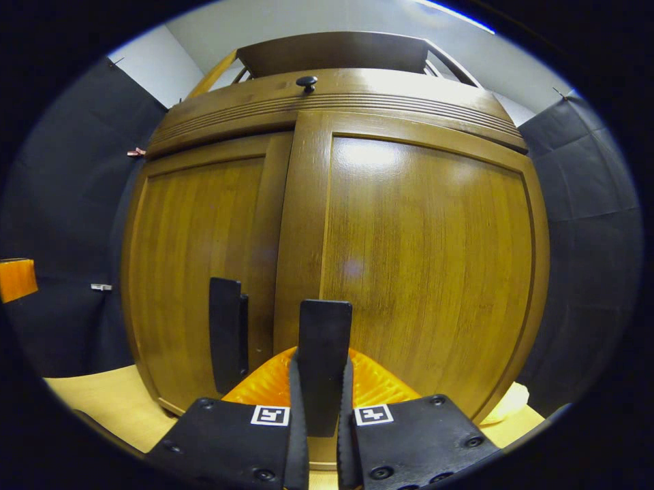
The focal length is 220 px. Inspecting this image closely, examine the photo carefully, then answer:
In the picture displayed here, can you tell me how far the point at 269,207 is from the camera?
20.2cm

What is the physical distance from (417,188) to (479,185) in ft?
0.225

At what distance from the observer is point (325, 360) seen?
113mm

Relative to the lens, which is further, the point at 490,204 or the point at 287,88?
the point at 287,88

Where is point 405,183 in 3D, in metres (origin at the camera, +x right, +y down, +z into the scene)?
(0.067, -0.059, 0.170)

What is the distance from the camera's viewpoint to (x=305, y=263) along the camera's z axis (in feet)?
0.546

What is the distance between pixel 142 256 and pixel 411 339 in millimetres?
335

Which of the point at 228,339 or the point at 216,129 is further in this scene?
the point at 216,129

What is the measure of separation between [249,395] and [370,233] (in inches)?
5.84

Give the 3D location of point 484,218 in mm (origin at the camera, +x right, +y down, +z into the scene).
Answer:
(142, -28, 158)

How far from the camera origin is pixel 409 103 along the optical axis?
19.4cm

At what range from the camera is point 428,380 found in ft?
0.477

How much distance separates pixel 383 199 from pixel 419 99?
0.177 m

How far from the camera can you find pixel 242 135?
22.2 cm

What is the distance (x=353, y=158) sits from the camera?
0.176m

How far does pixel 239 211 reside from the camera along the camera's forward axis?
0.208 m

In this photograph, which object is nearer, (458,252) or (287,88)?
(458,252)

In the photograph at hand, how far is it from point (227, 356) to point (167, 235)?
0.177 m

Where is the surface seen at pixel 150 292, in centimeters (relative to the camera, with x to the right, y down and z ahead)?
(-23.0, 7.0, 21.1)

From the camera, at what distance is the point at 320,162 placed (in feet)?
0.575

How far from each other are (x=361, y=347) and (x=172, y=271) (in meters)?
0.226
